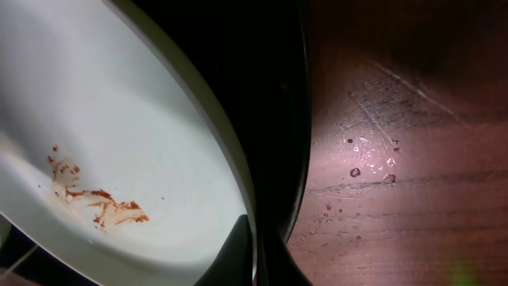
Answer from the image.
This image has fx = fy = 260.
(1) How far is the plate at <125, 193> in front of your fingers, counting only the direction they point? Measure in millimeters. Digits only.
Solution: 42
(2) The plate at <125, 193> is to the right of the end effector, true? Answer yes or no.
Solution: No.
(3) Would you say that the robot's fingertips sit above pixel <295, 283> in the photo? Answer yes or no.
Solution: Yes.
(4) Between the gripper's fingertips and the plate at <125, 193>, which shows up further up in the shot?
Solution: The plate at <125, 193>.
